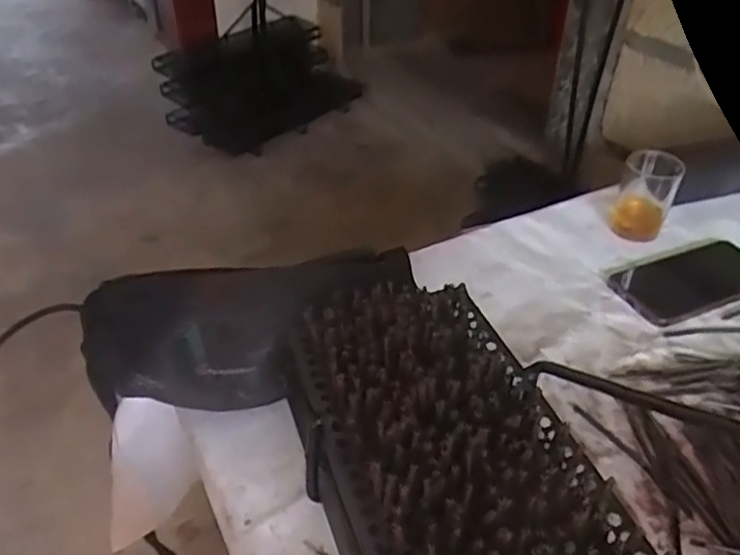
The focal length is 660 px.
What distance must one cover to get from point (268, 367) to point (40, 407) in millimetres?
1022

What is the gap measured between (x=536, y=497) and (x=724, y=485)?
225 mm

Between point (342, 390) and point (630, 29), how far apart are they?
1349mm

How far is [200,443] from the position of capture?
1.566 feet

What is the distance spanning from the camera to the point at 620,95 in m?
1.523

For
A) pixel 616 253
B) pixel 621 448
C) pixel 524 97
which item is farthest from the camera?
pixel 524 97

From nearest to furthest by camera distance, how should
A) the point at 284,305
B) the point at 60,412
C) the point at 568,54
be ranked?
1. the point at 284,305
2. the point at 60,412
3. the point at 568,54

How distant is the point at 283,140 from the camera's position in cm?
218.6

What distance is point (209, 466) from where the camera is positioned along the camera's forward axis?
18.12 inches

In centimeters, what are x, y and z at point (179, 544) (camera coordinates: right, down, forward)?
(-31.4, 44.1, 108.6)

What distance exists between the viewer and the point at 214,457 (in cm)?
46.6

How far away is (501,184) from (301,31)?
4.542ft

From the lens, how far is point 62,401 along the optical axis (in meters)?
1.312

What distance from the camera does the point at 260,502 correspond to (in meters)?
0.443

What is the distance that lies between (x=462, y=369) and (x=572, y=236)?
379mm

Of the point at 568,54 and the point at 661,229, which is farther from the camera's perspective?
the point at 568,54

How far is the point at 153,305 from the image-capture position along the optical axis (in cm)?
52.4

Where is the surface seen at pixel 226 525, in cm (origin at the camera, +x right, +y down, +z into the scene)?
(-9.6, 16.5, 43.8)

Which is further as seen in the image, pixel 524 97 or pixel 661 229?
pixel 524 97

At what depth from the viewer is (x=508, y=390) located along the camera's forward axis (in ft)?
1.288

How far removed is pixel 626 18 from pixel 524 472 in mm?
1376

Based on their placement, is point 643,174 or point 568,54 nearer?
point 643,174

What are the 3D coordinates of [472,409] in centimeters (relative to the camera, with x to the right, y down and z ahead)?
(5.8, 7.5, 37.2)
